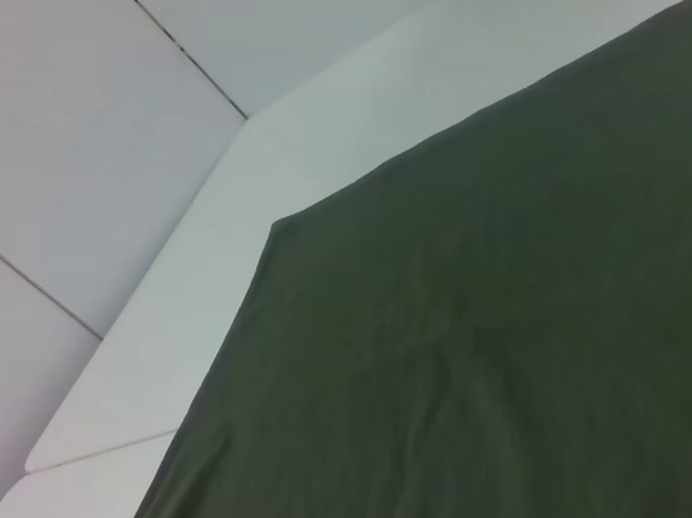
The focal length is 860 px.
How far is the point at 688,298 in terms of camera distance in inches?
15.26

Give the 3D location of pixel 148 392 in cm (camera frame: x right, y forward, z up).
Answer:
(-17.0, 75.0, -11.5)

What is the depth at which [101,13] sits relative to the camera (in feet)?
3.383

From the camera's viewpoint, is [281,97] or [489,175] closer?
[489,175]

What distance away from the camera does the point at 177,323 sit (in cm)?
82.0

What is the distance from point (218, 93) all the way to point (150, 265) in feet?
0.864

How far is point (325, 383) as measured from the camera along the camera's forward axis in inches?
21.76

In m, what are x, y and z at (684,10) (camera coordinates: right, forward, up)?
(0.223, 0.570, 0.164)

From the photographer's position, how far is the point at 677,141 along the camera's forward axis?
47.5cm

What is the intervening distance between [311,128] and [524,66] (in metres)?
0.320

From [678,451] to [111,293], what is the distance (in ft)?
2.497

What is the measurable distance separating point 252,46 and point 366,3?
0.550 ft

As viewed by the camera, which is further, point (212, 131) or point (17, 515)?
point (212, 131)

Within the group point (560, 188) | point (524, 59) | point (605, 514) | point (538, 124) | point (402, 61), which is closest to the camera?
point (605, 514)

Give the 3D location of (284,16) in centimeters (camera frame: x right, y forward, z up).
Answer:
(-7.4, 102.5, 28.9)

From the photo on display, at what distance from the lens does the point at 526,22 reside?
2.432 ft

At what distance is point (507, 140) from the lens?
616 mm

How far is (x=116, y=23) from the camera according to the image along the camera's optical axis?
104.5 centimetres

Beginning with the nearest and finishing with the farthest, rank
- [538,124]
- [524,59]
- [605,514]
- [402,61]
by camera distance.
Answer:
1. [605,514]
2. [538,124]
3. [524,59]
4. [402,61]

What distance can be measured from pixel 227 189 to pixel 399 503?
0.640m

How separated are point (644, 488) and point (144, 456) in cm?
43.4

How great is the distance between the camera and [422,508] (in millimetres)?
411

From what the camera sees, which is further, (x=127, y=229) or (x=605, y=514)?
(x=127, y=229)
